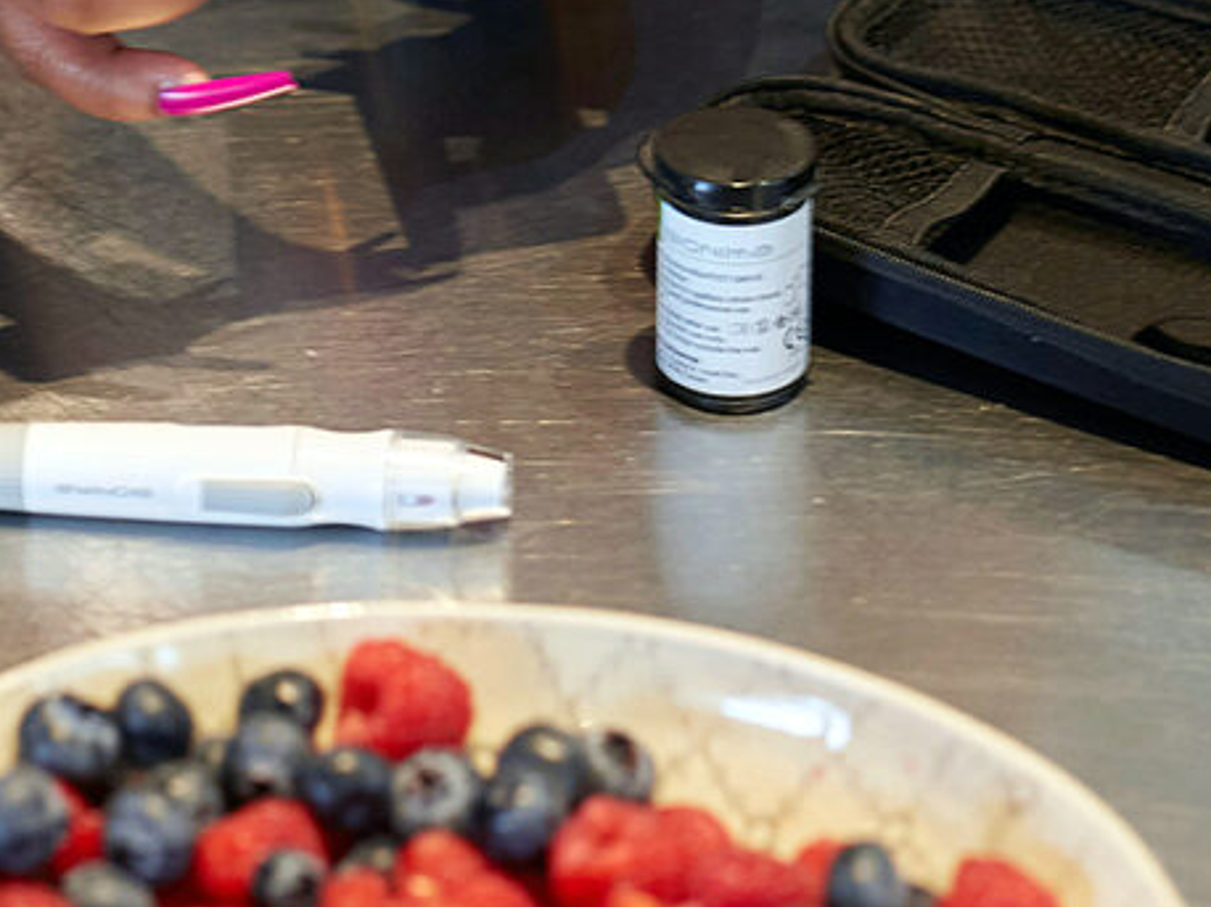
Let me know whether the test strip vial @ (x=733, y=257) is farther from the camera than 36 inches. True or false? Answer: False
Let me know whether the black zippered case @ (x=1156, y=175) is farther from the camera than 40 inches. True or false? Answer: False
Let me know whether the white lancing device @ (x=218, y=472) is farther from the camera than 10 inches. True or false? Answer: True
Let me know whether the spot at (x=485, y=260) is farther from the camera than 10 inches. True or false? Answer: True
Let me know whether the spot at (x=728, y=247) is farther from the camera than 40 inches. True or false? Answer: False
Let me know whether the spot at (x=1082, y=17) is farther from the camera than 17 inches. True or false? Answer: True
